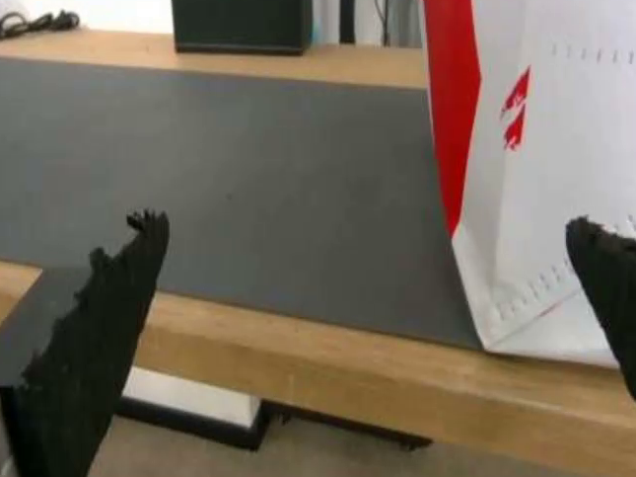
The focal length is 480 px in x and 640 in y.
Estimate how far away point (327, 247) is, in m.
0.281
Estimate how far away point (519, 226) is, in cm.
18.9
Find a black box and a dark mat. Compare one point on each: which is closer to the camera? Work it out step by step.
Black box: pixel (243, 9), depth: about 71.7 cm
Dark mat: pixel (148, 152), depth: about 40.5 cm
Depths: 40.5 < 71.7
Answer: dark mat
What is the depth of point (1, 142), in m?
0.425
